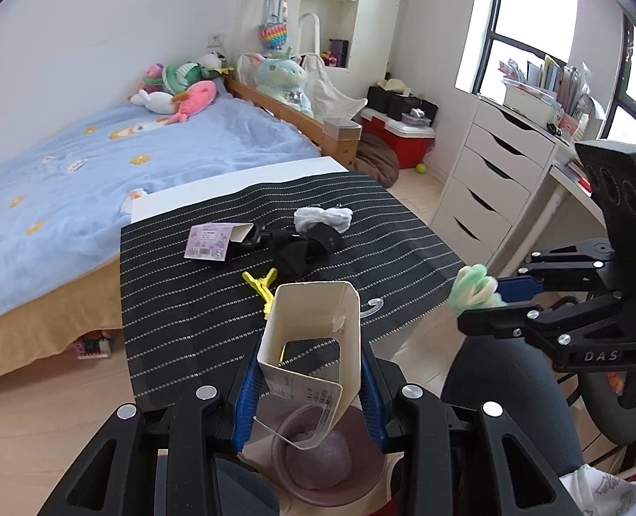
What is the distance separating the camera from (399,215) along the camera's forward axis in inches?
16.48

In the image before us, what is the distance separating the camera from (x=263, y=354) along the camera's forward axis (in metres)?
0.097

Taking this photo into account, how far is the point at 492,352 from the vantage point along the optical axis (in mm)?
274

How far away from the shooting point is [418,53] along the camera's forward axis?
1.361 meters

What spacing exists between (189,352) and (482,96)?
3.648 feet

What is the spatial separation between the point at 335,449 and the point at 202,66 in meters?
1.616

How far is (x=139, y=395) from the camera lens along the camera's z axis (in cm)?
18.4

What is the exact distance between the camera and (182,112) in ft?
2.998

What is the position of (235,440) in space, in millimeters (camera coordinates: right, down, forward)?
(-23, 51, 61)

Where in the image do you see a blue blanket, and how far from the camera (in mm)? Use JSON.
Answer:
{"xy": [106, 169], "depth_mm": 606}

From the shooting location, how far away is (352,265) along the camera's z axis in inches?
12.87

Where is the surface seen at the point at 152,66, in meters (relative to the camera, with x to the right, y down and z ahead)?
(-0.828, -1.004, 0.952)

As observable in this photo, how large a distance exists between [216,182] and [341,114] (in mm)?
1039

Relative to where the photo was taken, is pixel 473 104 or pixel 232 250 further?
pixel 473 104

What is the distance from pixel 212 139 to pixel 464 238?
40.43 inches

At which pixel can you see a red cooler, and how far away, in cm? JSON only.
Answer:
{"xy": [403, 138], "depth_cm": 147.3}

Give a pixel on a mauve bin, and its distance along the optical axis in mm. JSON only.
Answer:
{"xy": [319, 462], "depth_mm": 496}

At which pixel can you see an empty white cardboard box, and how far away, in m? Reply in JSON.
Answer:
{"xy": [312, 328], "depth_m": 0.130}

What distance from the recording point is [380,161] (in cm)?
145.8

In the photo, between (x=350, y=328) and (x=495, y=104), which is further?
(x=495, y=104)

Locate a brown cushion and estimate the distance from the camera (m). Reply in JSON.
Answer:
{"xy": [377, 160], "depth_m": 1.460}

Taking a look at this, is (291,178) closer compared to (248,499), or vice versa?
(248,499)
